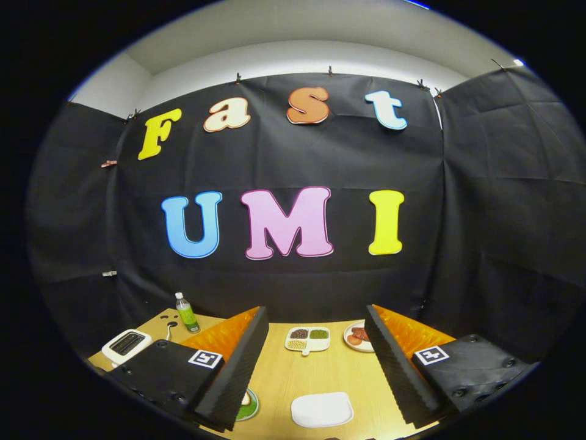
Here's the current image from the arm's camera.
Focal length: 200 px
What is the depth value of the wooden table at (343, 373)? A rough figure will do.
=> About 15 inches.
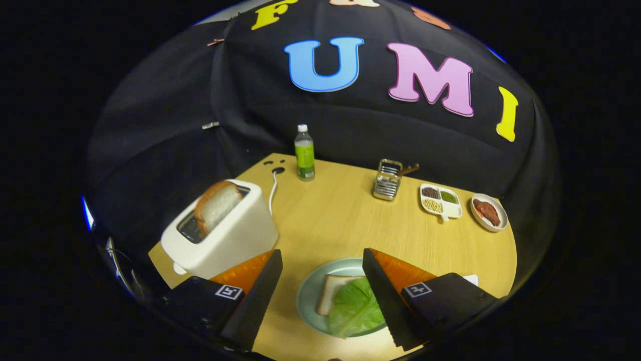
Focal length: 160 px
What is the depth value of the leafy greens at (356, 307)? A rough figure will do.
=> About 8 inches.
